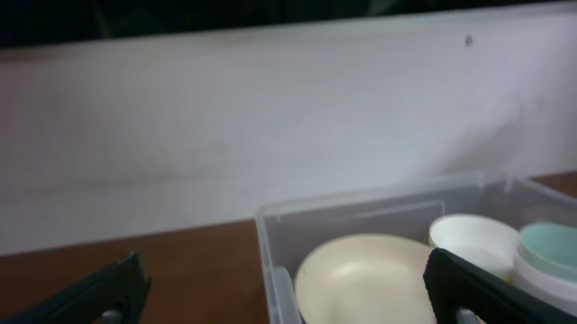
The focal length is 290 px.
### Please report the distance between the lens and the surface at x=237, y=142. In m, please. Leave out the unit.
0.596

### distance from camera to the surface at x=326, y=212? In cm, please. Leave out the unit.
42.8

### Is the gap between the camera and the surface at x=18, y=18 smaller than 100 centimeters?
yes

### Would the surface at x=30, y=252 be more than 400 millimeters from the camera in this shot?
yes

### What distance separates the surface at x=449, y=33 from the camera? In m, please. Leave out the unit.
0.593

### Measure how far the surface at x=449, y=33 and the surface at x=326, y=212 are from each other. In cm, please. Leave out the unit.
46.4

